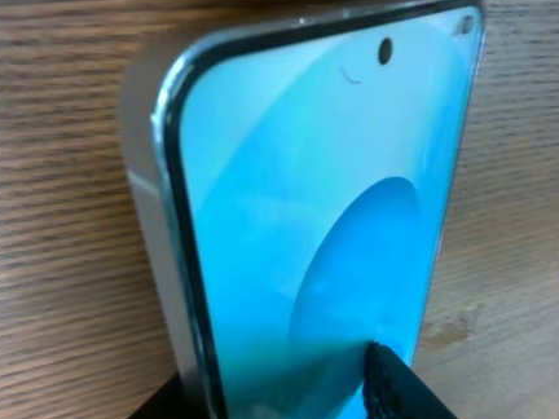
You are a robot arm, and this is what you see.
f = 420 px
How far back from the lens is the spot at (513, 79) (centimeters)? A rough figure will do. 10 cm.
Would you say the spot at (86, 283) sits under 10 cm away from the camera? Yep.
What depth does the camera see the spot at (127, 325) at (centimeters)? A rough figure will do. 9 cm.
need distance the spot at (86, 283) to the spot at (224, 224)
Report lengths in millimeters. 39 mm.
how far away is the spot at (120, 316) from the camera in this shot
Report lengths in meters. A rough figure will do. 0.09 m.
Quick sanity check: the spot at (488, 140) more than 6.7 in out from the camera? Nope.
